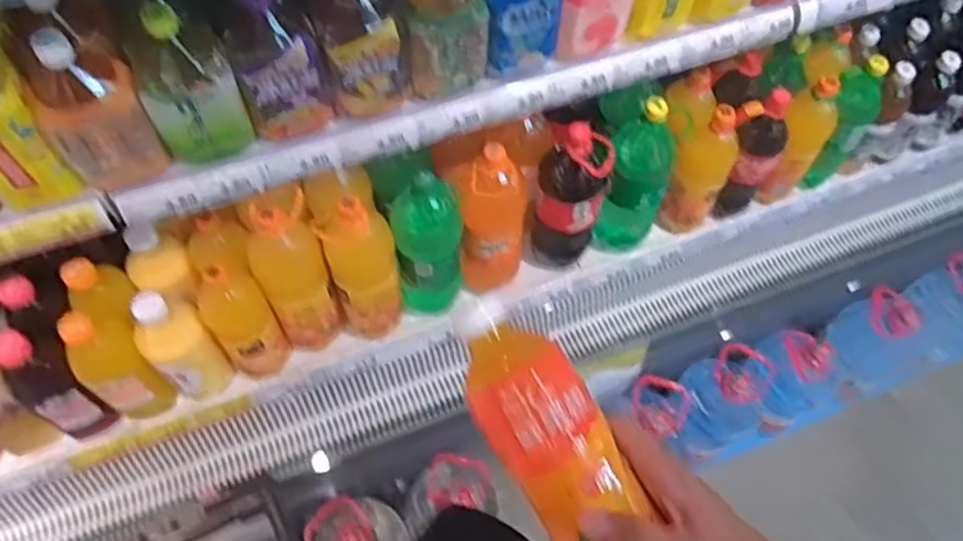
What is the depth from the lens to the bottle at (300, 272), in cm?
103.4
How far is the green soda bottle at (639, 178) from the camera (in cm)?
115.3
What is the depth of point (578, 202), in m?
1.069
